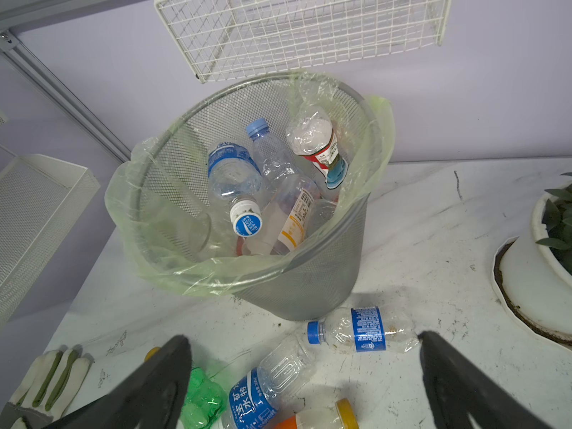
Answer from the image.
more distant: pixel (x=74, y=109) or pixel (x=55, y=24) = pixel (x=74, y=109)
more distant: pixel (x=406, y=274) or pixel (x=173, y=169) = pixel (x=406, y=274)
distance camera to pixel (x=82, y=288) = 60.3cm
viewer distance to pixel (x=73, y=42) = 47.8cm
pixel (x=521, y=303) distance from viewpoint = 32.6cm
